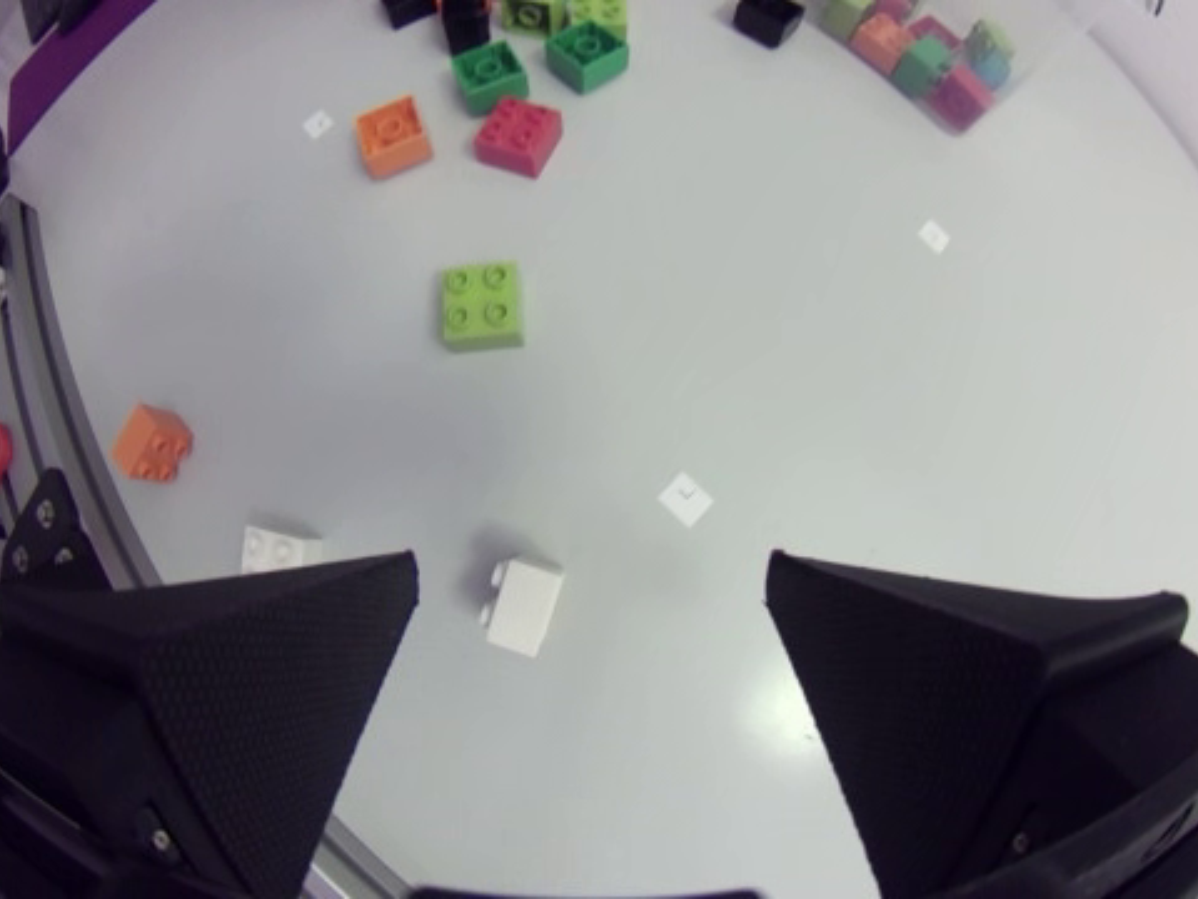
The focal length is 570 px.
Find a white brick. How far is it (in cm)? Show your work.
Location: (527, 603)
Edge pixels: (490, 595), (552, 614)
Apparent size = √((552 − 490)² + (614 − 595)²) = 65 px
True size ≈ 2.3 cm
Distance = focal length × true size ÷ apparent size = 570 × 2.3 ÷ 65 = 20.2 cm
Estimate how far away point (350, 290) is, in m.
0.25
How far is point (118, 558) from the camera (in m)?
0.20
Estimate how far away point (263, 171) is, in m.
0.26
